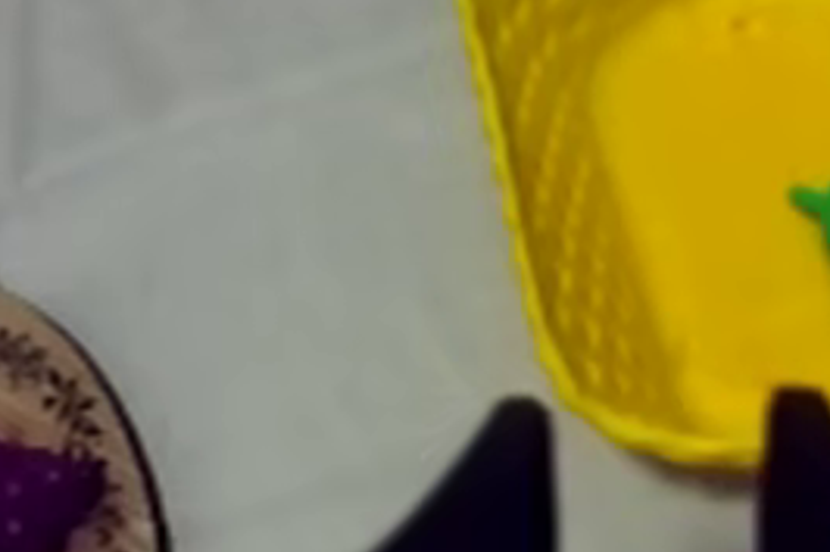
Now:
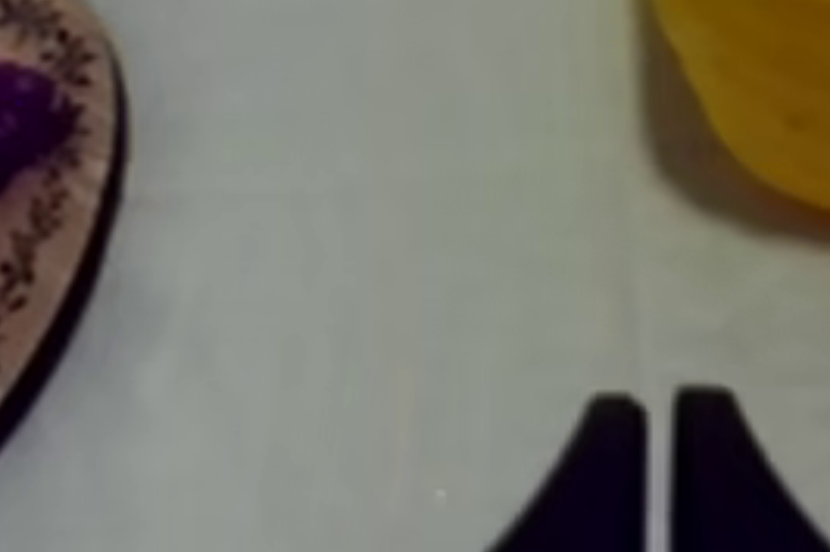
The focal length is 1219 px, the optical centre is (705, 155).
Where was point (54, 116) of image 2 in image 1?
[86, 481]
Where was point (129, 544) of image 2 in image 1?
out of view
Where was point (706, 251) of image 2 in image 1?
[684, 520]
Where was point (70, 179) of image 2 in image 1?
[123, 540]
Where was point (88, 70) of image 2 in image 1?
[94, 417]
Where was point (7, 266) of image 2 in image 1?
out of view
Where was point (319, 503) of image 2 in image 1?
out of view
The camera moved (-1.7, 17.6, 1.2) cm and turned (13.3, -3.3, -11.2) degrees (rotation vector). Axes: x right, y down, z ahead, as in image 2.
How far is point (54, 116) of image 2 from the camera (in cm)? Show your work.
In image 1: (86, 481)
Lens distortion: too large to triangulate
Estimated depth ≈ 35.9 cm
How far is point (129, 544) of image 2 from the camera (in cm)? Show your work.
In image 1: out of view, so can't triangulate
Estimated depth ≈ 27.8 cm
